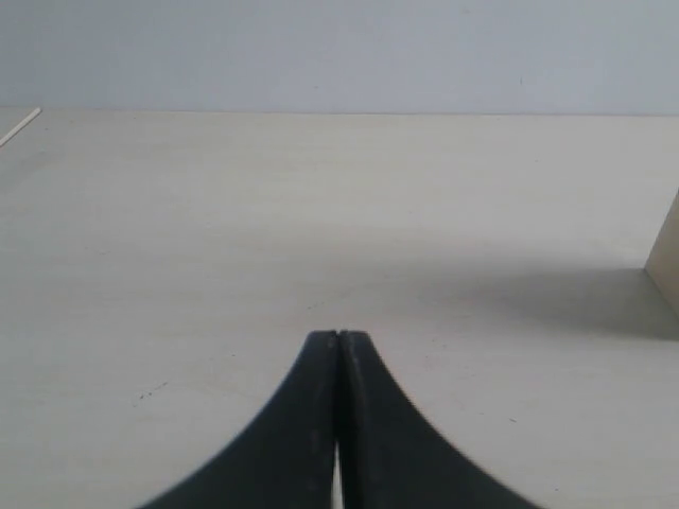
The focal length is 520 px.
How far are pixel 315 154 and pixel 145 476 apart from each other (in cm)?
37.1

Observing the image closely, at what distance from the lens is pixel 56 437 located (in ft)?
0.946

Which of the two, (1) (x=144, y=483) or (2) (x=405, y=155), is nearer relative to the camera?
(1) (x=144, y=483)

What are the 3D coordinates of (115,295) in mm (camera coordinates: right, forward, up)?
(-161, 380, -46)

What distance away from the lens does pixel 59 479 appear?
269 millimetres

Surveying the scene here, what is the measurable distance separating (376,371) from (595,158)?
560 mm

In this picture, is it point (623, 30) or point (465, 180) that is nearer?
point (465, 180)

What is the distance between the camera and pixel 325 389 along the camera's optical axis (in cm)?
8.9

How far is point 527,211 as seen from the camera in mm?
486

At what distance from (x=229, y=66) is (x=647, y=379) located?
516mm

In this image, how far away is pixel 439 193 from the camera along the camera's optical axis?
1.665 feet

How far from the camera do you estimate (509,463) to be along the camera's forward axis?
0.924 feet

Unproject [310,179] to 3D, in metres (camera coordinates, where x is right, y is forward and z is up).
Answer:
(-0.028, 0.522, 0.052)

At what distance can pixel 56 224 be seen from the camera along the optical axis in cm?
44.8

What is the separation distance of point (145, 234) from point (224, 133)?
0.668 ft

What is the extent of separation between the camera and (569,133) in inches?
24.59

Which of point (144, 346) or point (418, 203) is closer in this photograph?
point (144, 346)
